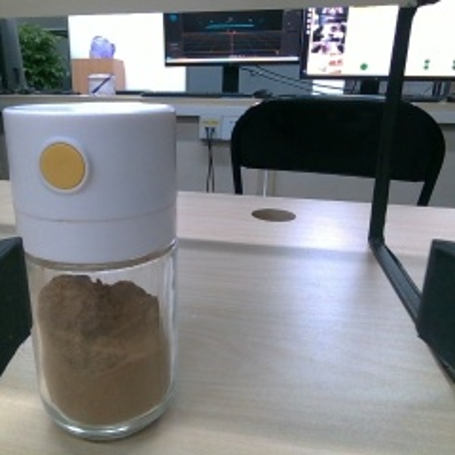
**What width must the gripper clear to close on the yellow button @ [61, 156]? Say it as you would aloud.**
fourteen millimetres

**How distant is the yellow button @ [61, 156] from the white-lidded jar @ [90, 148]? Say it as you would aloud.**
nine millimetres

